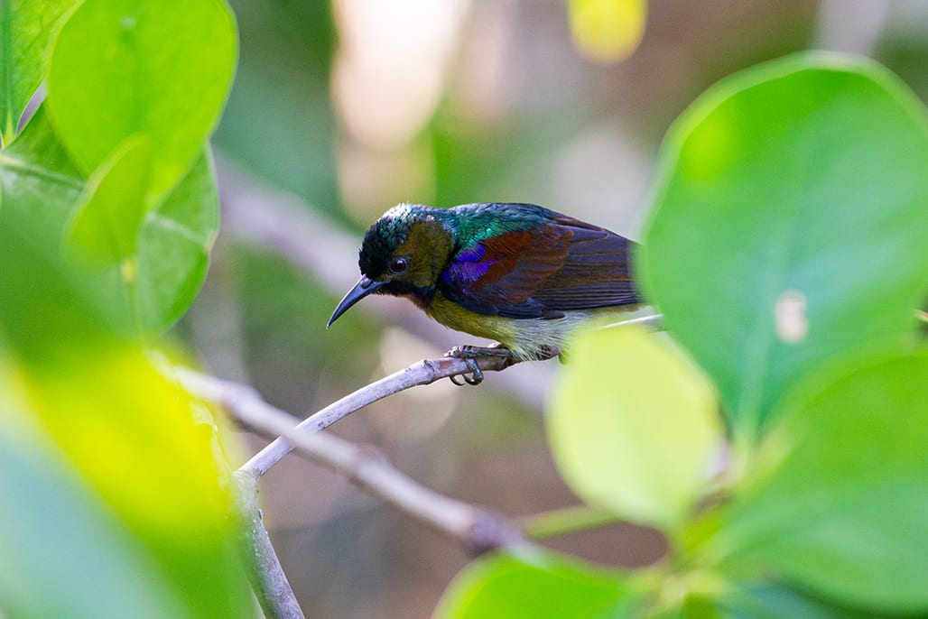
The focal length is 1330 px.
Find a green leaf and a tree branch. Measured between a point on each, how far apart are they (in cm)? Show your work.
Green leaf: pixel (633, 424), depth: about 30.0 cm
Tree branch: pixel (364, 460), depth: about 35.1 cm
Offset in the image plane: about 6.6 cm
Depth offset = 35.1 - 30.0 = 5.1 cm
Total distance = sqrt(offset in the image plane^2 + depth offset^2) = sqrt(6.6^2 + 5.1^2) = 8.3 cm
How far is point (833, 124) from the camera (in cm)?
31.0
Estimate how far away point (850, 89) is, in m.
0.308
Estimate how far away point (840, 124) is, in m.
0.309
